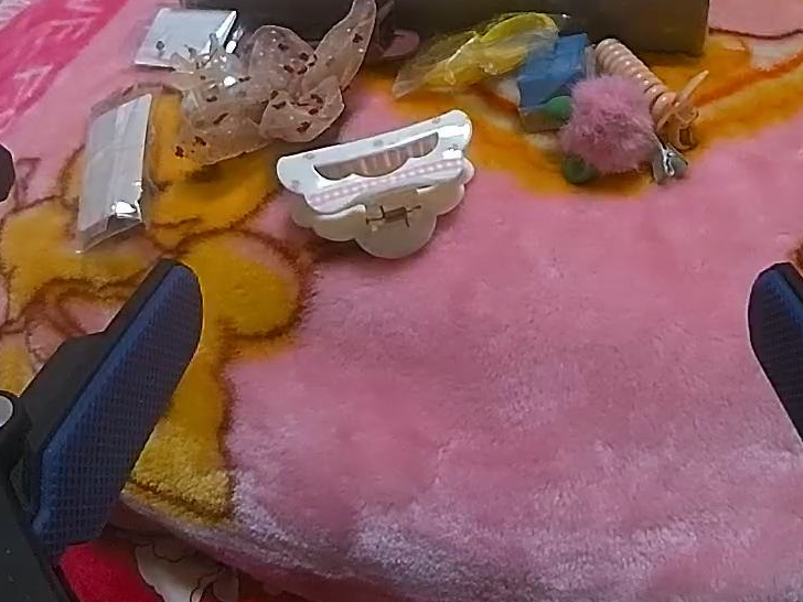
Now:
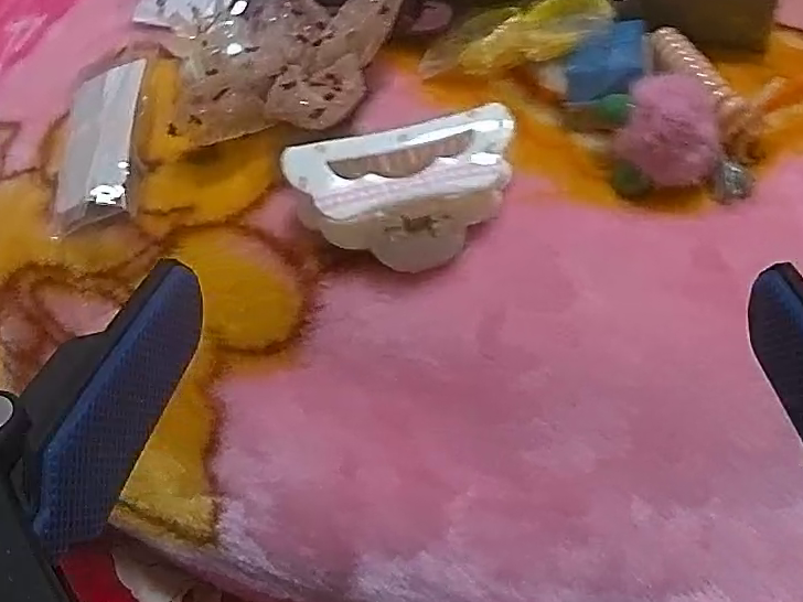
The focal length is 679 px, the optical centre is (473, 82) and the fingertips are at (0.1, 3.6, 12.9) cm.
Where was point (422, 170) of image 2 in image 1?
[395, 169]
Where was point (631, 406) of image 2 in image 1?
[590, 362]
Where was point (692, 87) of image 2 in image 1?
[628, 86]
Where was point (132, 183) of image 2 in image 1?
[146, 201]
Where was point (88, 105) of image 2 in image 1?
[102, 136]
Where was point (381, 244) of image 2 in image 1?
[364, 234]
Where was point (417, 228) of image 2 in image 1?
[394, 219]
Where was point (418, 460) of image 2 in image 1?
[405, 421]
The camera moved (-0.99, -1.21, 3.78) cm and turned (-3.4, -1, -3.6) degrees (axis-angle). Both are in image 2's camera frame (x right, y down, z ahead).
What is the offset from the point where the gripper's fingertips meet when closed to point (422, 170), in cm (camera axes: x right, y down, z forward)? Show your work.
Same point in image 1: (395, 169)
Lens distortion: small
Without the rotation = (395, 169) rotated by (3.4, 1, 3.6) degrees = (403, 124)
Parallax in y = 124 - 170 = -46 px
Pixels from centre = 124 - 82 = 42 px
Depth = (focal length × move down - pixels from centre × move ahead) / parallax = (679 × (-1.21) - 42 × 3.78) / (-46) = (-821.59 - 158.76) / (-46) = -980.35 / (-46) = 21.3 cm
Right of the camera = (x - centre x) × depth / focal length = (422 - 473) × 21.3 / 679 = -1.6 cm
Down from the camera = (y - centre y) × depth / focal length = (170 - 82) × 21.3 / 679 = 2.8 cm
Offset = (right, down, depth) - fingertips = (-1.6, 2.8, 21.3) - (0.1, 3.6, 12.9) = (-1.7, -0.8, 8.4) cm
Between the fingers? no
